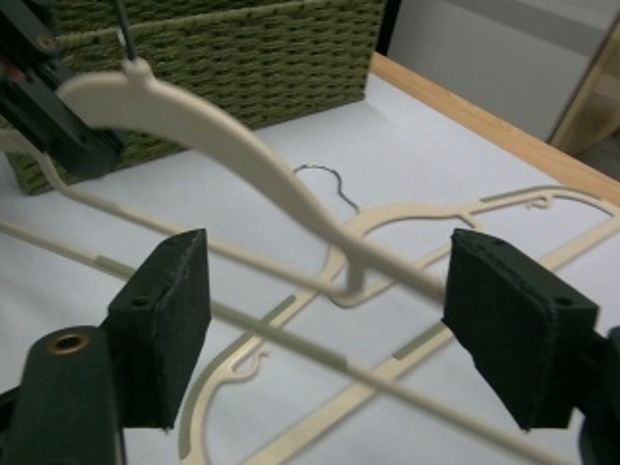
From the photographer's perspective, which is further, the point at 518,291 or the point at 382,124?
the point at 382,124

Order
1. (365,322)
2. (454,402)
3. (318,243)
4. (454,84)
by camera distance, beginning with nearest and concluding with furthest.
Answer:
(454,402)
(365,322)
(318,243)
(454,84)

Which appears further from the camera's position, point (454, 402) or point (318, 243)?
point (318, 243)

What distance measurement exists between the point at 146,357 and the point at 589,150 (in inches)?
76.72

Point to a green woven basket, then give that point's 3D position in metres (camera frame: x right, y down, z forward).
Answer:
(250, 49), at (-0.054, -0.168, 0.383)

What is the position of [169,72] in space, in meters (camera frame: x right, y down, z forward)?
(-0.118, -0.134, 0.347)

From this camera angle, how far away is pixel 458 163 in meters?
0.428

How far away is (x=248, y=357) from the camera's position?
0.257 meters

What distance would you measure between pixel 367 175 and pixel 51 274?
0.275 metres

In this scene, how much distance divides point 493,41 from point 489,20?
6.8 centimetres

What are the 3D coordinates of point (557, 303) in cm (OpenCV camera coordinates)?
(4.1, 1.2, 7.1)

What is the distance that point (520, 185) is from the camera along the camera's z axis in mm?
411

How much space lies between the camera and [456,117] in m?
0.537

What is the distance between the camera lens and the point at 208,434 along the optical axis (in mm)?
223

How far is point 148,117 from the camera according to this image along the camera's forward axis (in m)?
0.146

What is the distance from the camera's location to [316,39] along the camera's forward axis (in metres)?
0.415

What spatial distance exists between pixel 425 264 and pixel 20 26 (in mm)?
280

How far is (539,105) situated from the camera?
1392mm
